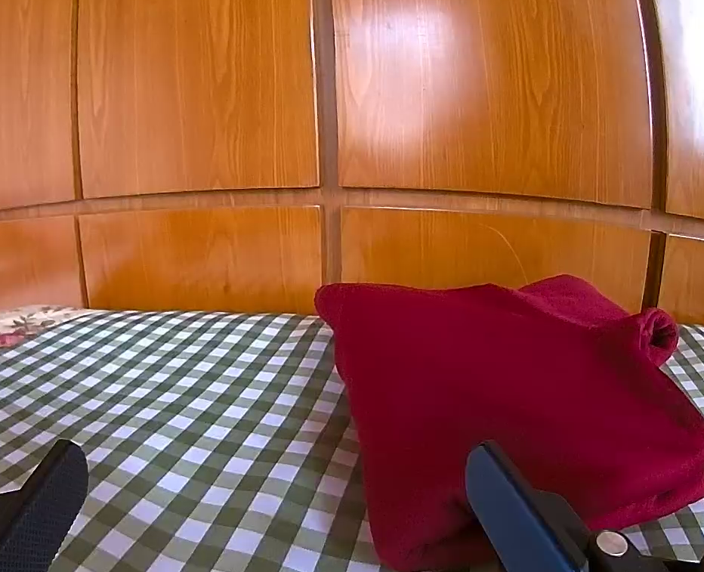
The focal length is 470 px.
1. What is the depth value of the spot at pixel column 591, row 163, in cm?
Around 43.2 cm.
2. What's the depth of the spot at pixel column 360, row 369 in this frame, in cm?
Its depth is about 28.9 cm.
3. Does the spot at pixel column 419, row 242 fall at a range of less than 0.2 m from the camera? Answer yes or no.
no
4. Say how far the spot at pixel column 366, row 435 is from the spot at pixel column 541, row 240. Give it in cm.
It comes to 33.4 cm.
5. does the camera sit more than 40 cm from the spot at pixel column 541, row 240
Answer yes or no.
yes
